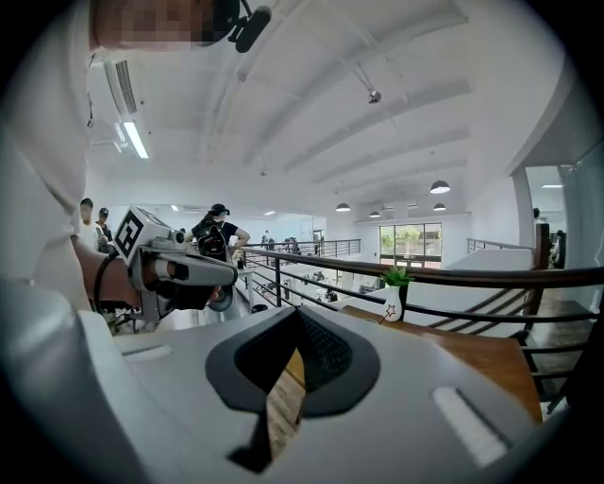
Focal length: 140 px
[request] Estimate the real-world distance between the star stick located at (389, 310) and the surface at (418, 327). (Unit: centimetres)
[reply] Around 19 centimetres, point to point.
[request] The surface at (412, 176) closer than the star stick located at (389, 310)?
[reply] No
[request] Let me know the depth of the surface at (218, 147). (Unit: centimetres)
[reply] Maybe 308 centimetres.
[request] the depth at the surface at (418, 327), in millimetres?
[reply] 555 millimetres, roughly.
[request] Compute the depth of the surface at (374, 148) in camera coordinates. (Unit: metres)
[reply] Estimated at 3.68 metres.
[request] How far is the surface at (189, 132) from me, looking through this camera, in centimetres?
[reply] The depth is 243 centimetres.
